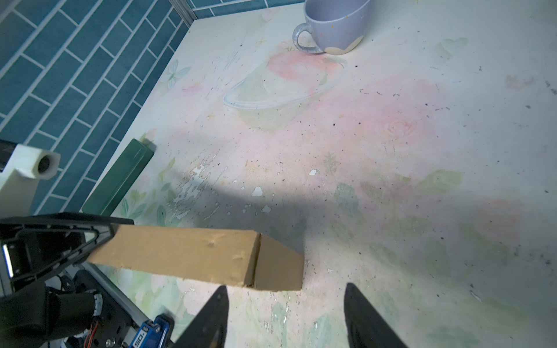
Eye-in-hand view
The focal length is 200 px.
- Scanning the image from left to right, would you reach the lavender mug before or after the gripper?
= after
- If the gripper pushed the lavender mug sideways away from itself, which way would the lavender mug slide, left or right, from the camera's view?
= right
